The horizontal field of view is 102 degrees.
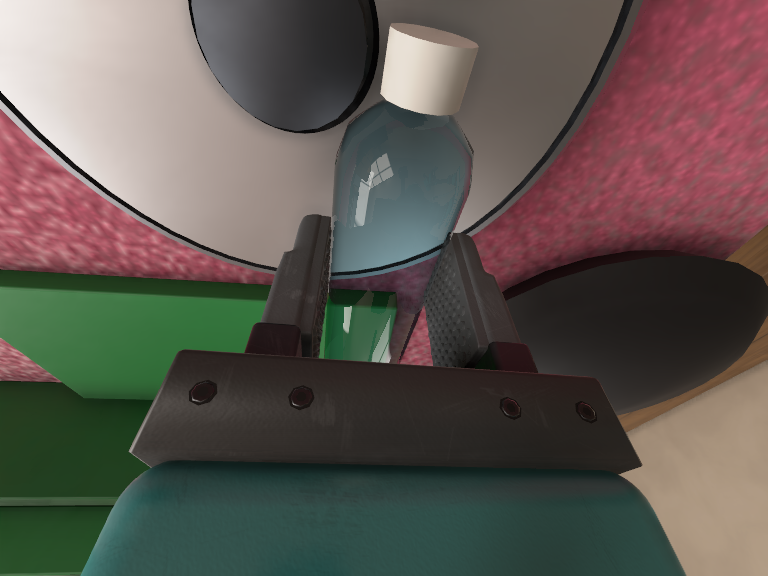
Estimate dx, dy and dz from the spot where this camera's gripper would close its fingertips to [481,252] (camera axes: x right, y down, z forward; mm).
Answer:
(70, -14, 92)

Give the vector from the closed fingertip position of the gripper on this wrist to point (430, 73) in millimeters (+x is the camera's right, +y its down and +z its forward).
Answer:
(11, -38, -59)

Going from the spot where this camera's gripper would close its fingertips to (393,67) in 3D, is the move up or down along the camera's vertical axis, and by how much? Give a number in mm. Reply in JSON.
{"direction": "up", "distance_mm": 41}

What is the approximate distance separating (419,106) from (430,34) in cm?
1.6

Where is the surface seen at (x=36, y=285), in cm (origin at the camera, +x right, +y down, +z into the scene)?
(-24.1, -0.2, 21.8)

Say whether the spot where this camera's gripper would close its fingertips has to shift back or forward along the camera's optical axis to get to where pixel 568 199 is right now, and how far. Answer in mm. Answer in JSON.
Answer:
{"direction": "forward", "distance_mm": 62}

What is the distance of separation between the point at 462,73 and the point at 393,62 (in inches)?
0.65

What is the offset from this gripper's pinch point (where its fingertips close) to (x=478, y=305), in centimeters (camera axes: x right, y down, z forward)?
(2.9, 1.7, -3.6)

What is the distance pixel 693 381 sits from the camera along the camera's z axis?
28.8 centimetres

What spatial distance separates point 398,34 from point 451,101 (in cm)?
1.9

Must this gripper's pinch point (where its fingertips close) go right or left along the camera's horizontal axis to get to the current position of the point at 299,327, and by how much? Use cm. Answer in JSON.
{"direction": "left", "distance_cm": 2.1}

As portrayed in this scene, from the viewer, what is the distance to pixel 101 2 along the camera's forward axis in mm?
96

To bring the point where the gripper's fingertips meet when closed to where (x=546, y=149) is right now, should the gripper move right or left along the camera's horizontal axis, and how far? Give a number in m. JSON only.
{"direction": "right", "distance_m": 0.069}

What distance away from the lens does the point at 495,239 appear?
21.4cm

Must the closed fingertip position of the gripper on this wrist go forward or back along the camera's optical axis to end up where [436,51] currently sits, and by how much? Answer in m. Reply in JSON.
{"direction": "back", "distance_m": 0.062}

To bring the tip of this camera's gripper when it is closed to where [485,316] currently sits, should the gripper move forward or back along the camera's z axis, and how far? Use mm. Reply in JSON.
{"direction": "back", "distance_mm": 39}

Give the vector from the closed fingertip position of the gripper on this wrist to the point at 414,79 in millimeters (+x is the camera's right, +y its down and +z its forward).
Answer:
(8, -38, -57)

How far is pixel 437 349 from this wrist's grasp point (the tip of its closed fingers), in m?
0.04

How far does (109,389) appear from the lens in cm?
32.6

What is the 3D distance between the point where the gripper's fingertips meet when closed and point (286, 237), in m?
0.06
